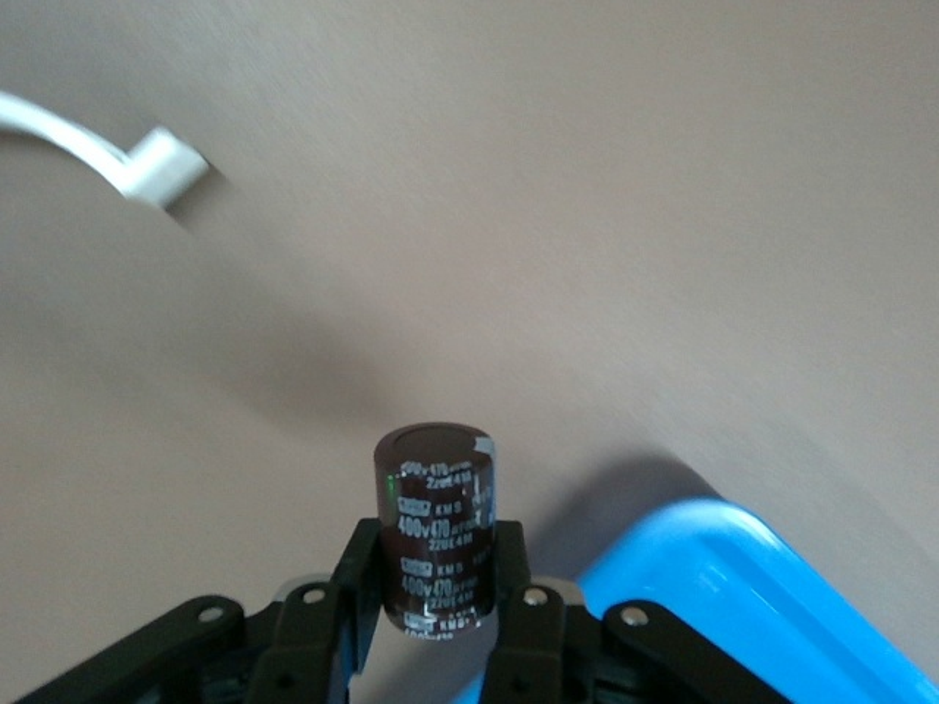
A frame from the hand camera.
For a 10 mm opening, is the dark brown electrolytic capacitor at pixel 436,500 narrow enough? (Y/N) N
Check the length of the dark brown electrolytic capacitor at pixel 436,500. about 0.053 m
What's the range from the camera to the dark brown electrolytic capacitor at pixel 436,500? about 0.128 m
